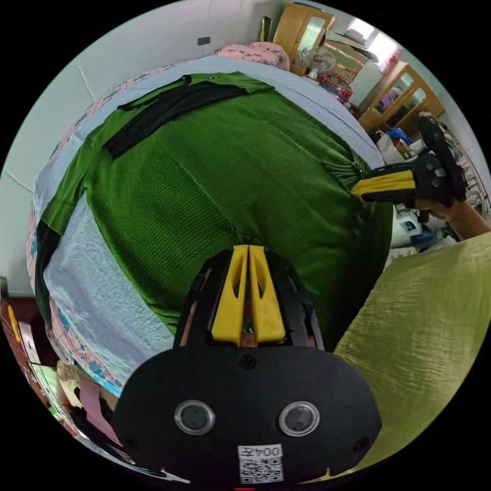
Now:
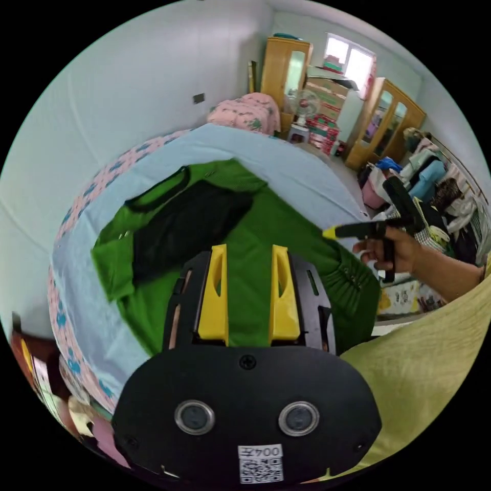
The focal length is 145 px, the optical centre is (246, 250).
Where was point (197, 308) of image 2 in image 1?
on the gripper
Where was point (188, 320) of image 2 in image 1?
on the gripper
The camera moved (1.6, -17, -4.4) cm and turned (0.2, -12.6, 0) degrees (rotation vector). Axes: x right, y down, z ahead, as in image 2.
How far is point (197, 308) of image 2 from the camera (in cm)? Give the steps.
Same point in image 1: it moves with the camera, so can't triangulate
Depth by eye ≈ 7.1 cm
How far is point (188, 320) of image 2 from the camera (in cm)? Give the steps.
Same point in image 1: it moves with the camera, so can't triangulate
Depth by eye ≈ 6.5 cm
